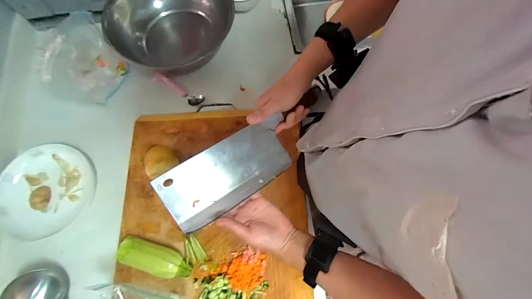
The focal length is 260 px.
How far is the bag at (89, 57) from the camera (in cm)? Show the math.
Opposite edges: (51, 30), (109, 98)
True size across the line of sight ~ 19.3 cm
Size in the image = sqrt((109 - 51)**2 + (98 - 30)**2) = 89 px
Depth = focal length * true size / size in the image = 260 * 19.3 / 89 = 56.4 cm
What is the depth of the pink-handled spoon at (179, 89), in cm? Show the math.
Opposite edges: (154, 75), (203, 101)
True size across the line of sight ~ 13.1 cm
Size in the image = sqrt((203 - 154)**2 + (101 - 75)**2) = 55 px
Depth = focal length * true size / size in the image = 260 * 13.1 / 55 = 61.9 cm
